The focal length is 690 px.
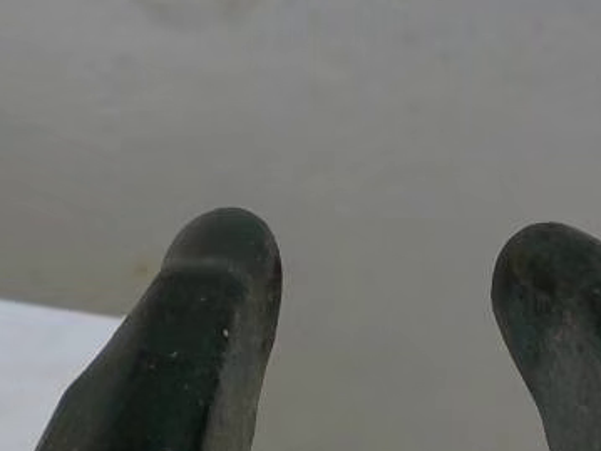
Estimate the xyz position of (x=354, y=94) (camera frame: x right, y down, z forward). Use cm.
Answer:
(3.0, -7.3, 37.6)

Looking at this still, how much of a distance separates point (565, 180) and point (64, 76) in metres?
0.29

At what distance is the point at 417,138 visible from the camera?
0.38 meters

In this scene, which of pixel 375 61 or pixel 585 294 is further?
pixel 375 61

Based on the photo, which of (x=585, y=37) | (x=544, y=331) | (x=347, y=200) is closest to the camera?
(x=544, y=331)

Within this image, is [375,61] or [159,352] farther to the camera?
[375,61]

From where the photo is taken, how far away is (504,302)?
0.326 feet

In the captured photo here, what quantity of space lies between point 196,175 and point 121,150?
0.05 m

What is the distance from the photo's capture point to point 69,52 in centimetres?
38.6

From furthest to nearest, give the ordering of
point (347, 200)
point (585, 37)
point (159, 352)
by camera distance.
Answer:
point (347, 200) → point (585, 37) → point (159, 352)

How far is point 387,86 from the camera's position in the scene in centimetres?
37.1

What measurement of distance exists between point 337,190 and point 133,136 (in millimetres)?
124

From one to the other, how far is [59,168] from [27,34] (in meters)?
0.08

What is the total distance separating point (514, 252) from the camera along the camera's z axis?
97mm

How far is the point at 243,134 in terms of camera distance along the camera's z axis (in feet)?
1.30

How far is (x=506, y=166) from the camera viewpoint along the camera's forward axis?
38.3 centimetres

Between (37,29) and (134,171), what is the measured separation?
3.78 inches

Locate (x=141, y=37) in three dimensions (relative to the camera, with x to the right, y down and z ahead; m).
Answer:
(-0.087, -0.104, 0.377)

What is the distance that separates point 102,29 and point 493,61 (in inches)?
8.41

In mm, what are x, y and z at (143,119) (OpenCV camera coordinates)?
(-91, -62, 400)

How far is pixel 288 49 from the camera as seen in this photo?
1.210ft

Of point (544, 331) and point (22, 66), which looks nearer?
point (544, 331)

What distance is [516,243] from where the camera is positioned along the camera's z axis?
9.9 centimetres
